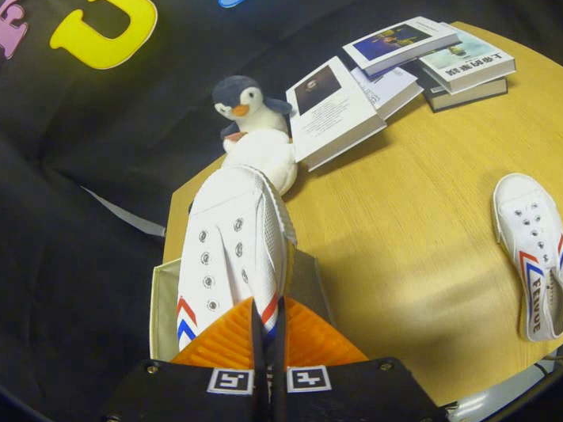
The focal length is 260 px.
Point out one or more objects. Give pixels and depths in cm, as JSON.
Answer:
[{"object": "penguin toy", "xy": [245, 105], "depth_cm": 46.1}]

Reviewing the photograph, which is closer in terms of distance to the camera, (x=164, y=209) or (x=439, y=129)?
(x=439, y=129)

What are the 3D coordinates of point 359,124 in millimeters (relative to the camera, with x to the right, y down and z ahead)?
(119, -148, 361)

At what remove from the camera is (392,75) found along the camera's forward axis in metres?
0.392

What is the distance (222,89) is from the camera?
0.446m

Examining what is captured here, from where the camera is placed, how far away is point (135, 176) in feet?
2.798

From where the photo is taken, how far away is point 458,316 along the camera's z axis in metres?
0.235

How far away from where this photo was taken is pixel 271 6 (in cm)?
46.1

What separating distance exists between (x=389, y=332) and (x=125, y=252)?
0.937 m

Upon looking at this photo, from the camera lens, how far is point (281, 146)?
44.6cm

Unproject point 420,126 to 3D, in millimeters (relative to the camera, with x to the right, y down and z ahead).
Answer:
(243, -164, 383)

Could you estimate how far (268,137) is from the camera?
455 mm

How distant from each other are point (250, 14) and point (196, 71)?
0.241 m

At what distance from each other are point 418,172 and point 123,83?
78.9 centimetres

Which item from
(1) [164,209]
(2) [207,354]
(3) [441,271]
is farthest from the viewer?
(1) [164,209]

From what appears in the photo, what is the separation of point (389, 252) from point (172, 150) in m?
0.755

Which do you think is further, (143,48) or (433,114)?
(143,48)

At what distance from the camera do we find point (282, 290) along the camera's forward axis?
135mm
